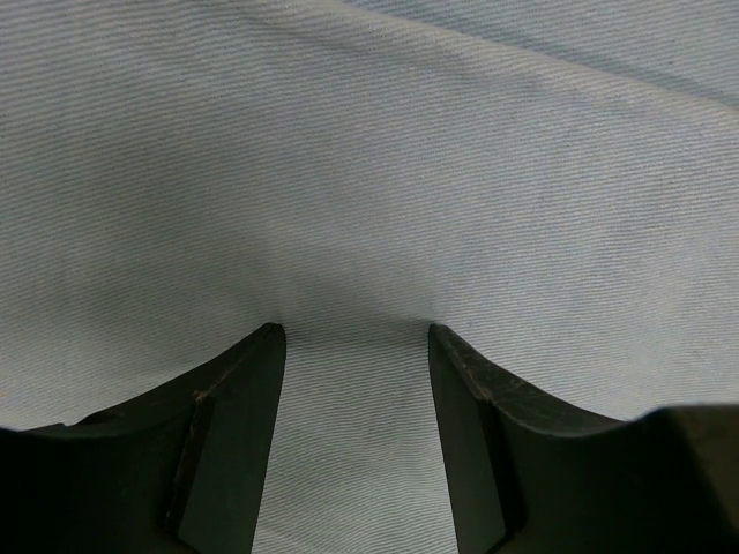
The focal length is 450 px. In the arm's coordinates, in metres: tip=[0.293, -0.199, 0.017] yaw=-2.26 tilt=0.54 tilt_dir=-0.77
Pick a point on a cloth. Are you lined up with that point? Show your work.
Cloth: at (365, 172)
Going straight down, the gripper lands at: (355, 332)
Gap right in the picture ≈ 0.005 m
Gap up in the picture ≈ 0.052 m
Picture right, in the arm's axes = (cos(yaw), sin(yaw)) = (cos(-2.26), sin(-2.26)) = (-0.636, -0.772)
Picture up, in the arm's axes = (-sin(yaw), cos(yaw)) = (0.772, -0.636)
Move = gap right · picture right + gap up · picture up = 0.005 · (-0.636, -0.772) + 0.052 · (0.772, -0.636) = (0.037, -0.037) m
Target = tip + move = (0.293, -0.199) + (0.037, -0.037) = (0.330, -0.236) m
Length of the move = √(0.037² + (-0.037)²) = 0.052 m
Lined up (within 0.02 m)? 0.052 ≥ 0.02, so no
